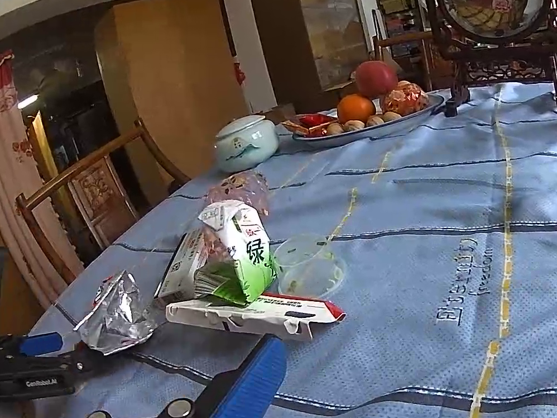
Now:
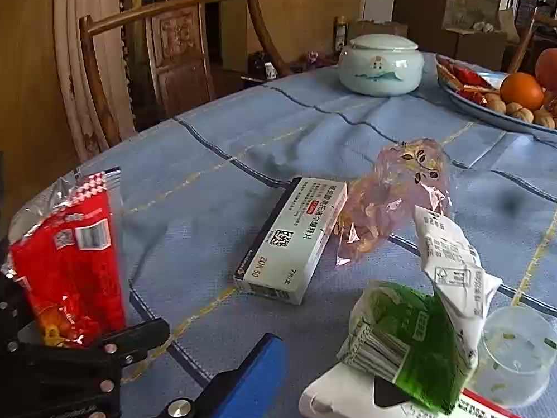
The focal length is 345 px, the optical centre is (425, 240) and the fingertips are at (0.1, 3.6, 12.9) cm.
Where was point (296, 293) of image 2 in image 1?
[186, 289]
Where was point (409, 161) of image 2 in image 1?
[225, 186]
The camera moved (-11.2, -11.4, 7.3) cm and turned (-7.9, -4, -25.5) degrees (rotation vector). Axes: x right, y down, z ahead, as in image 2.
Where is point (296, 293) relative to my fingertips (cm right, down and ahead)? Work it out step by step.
Same point in image 1: (186, 289)
Lens distortion: too large to triangulate
Estimated depth ≈ 18.8 cm
Right of the camera ≈ -7.5 cm
Down from the camera ≈ 3.1 cm
Offset = (right, down, depth) − fingertips = (-7.5, 3.1, 18.8) − (0.1, 3.6, 12.9) = (-7.6, -0.5, 5.9) cm
Would the fingertips close on that exact spot? no
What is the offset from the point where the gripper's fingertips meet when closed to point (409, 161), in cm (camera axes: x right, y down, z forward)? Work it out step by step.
Same point in image 1: (225, 186)
Lens distortion: too large to triangulate
Estimated depth ≈ 21.0 cm
Right of the camera = (x − centre x) × depth / focal length = (409 − 425) × 21.0 / 345 = -1.0 cm
Down from the camera = (y − centre y) × depth / focal length = (161 − 240) × 21.0 / 345 = -4.8 cm
Offset = (right, down, depth) − fingertips = (-1.0, -4.8, 21.0) − (0.1, 3.6, 12.9) = (-1.1, -8.4, 8.1) cm
Would the fingertips close on that exact spot? no
